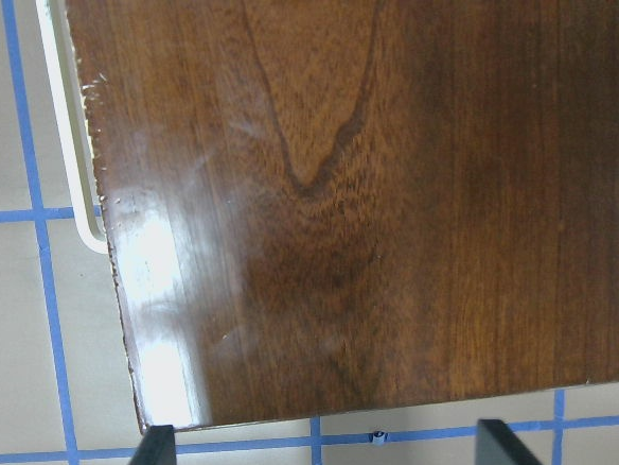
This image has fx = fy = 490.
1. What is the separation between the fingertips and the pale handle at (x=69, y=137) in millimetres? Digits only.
231
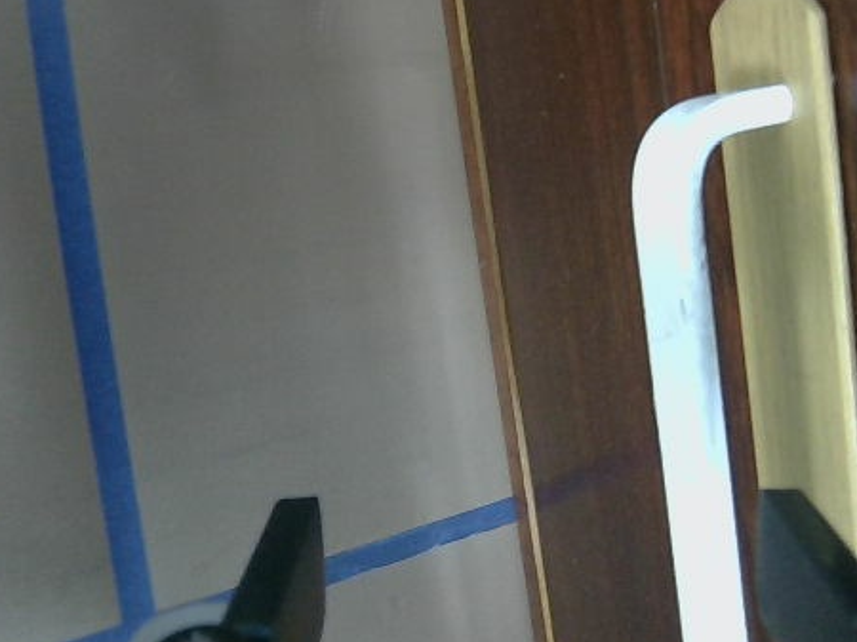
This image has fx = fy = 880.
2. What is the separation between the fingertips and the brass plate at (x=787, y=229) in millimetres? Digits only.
77
